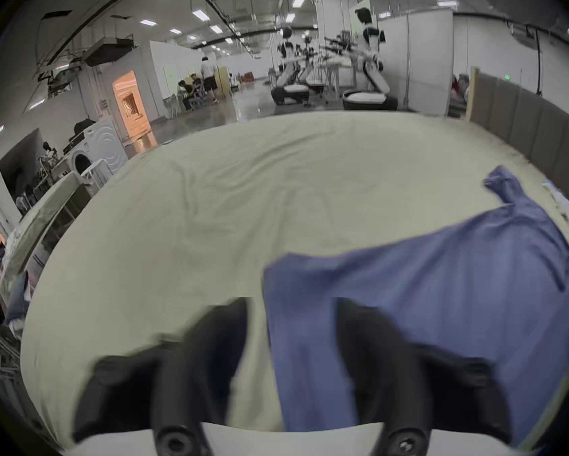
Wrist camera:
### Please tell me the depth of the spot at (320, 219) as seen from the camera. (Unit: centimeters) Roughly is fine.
25 centimeters.

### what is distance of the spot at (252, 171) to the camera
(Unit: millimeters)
About 375 millimeters from the camera.

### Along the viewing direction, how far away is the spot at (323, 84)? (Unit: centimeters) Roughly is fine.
That's 369 centimeters.

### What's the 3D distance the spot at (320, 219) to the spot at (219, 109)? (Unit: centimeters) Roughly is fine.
I'd say 545 centimeters.

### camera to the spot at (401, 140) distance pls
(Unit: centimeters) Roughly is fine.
The depth is 43 centimeters.

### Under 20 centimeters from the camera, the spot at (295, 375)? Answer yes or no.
Yes.

